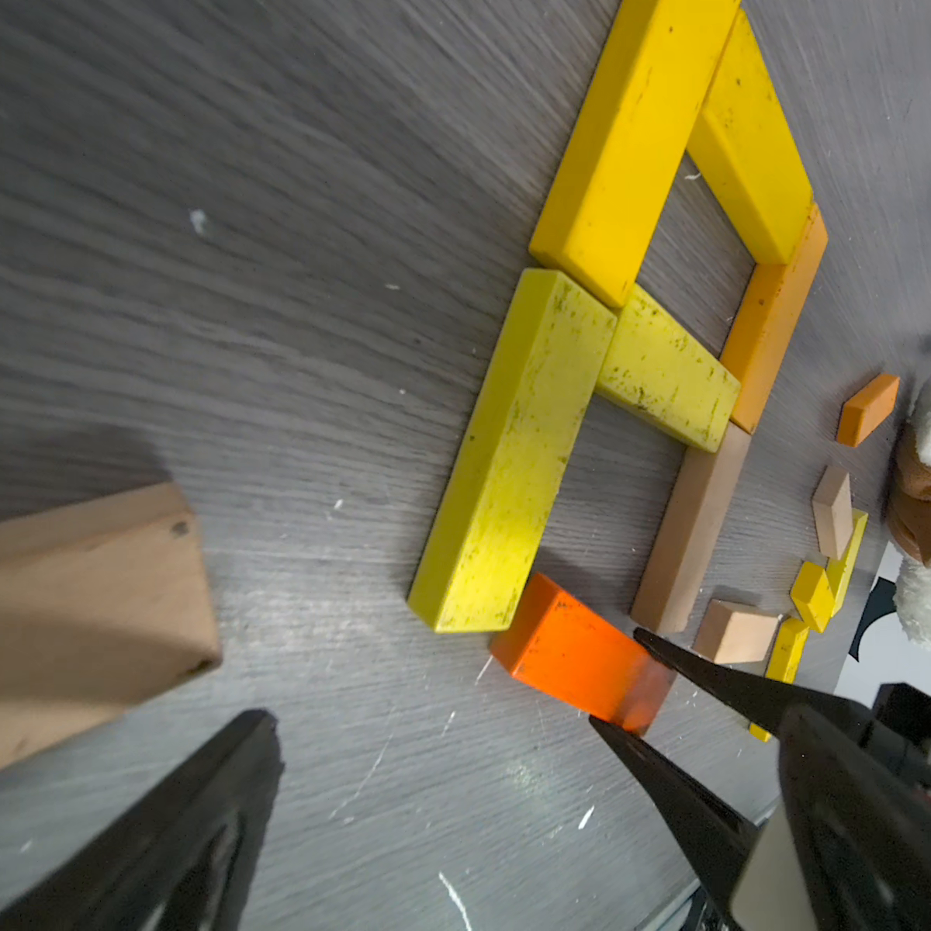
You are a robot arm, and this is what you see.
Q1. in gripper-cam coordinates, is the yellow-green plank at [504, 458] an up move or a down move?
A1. Move the hand up.

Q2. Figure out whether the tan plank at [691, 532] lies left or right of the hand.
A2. Right for the tan plank at [691, 532].

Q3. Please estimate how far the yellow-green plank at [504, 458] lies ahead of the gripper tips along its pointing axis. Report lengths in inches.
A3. Still 2.0 inches.

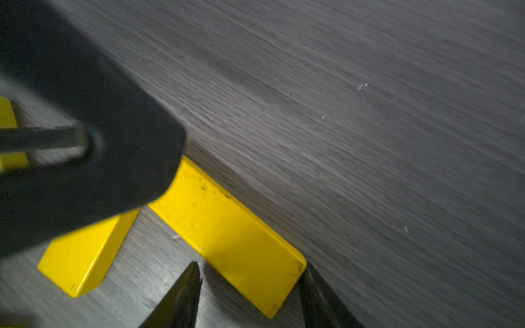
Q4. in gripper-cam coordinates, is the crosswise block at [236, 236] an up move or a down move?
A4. Move the hand up.

